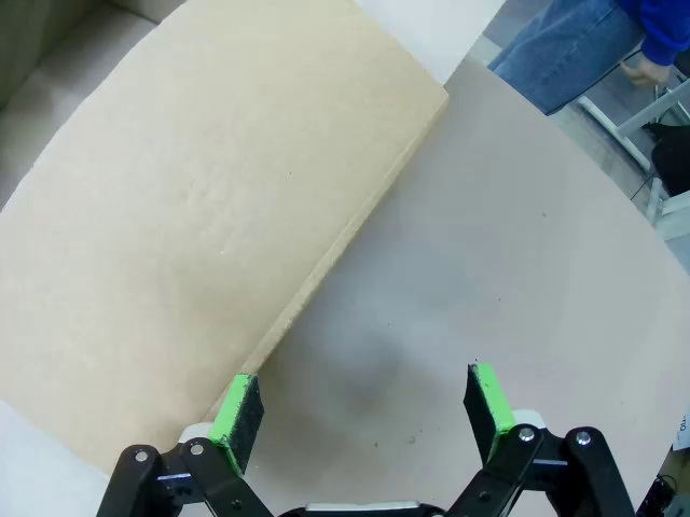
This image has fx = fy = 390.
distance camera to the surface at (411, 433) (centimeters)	25.4
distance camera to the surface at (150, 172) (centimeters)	12.8
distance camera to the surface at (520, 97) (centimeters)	31.3
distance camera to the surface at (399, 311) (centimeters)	26.7
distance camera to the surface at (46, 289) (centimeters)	11.5
